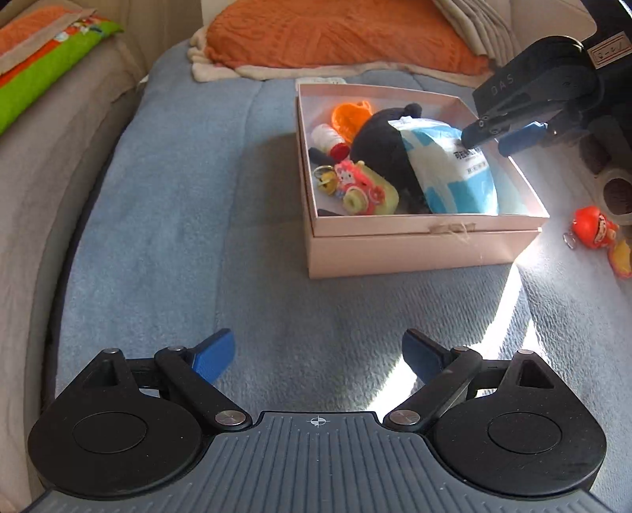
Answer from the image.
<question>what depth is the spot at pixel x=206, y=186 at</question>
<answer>270 mm</answer>
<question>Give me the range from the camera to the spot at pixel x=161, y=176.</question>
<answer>276 mm</answer>
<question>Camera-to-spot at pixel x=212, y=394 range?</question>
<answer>72 mm</answer>
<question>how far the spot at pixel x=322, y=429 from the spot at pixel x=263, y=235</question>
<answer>195 mm</answer>
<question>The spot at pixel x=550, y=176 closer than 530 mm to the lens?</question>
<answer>Yep</answer>
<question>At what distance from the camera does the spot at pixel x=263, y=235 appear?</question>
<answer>241 mm</answer>
